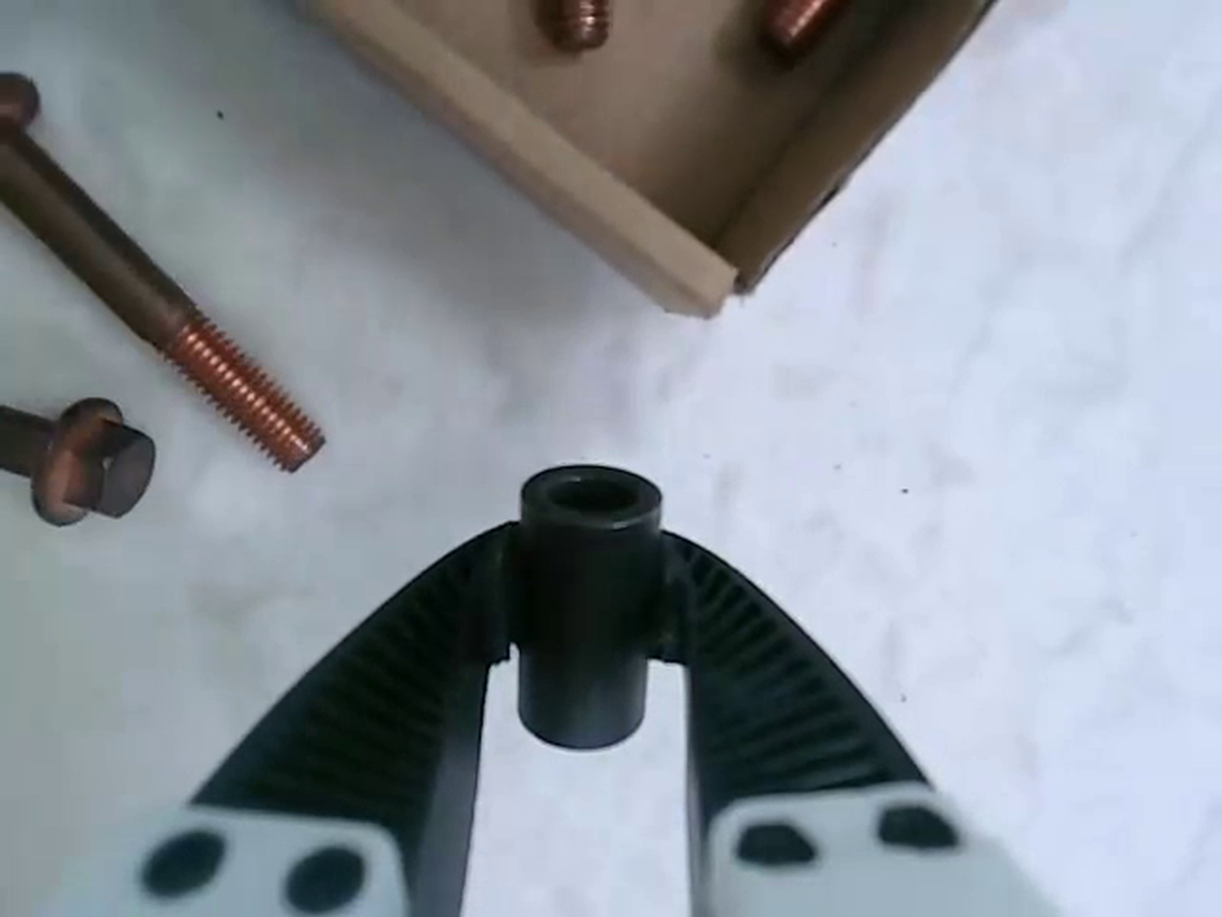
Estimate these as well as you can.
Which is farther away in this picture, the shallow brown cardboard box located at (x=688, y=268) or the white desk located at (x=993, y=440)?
That would be the white desk.
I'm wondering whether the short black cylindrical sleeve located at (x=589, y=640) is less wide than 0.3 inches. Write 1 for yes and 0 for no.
0
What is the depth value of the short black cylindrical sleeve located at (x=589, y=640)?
Somewhere near 11.3 centimetres.
